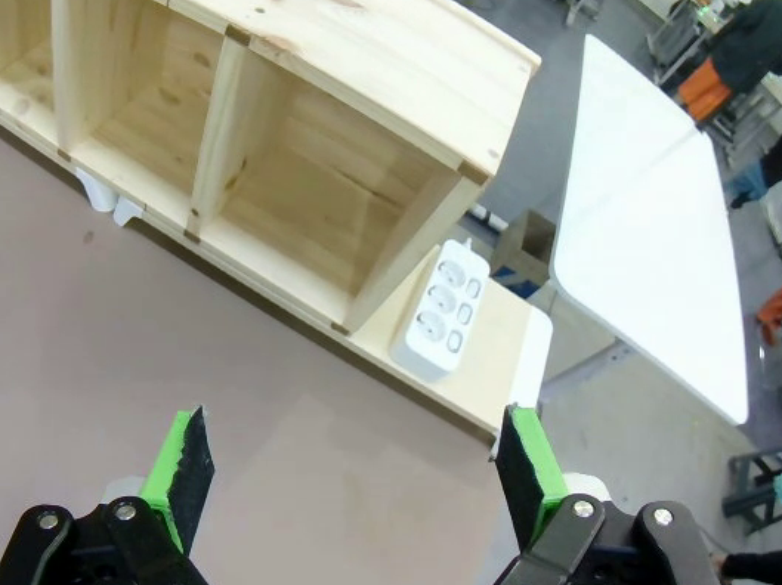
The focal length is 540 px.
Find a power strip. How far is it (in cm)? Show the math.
Pixel: (445, 306)
Edges: (419, 299), (471, 325)
Size in pixels = sqrt((471 - 419)^2 + (325 - 299)^2) = 58 px
Real size ≈ 6.9 cm
Depth = focal length * real size / size in pixels = 540 * 6.9 / 58 = 64.2 cm
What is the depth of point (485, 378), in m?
0.627
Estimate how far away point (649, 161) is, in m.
1.246
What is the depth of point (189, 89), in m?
0.647
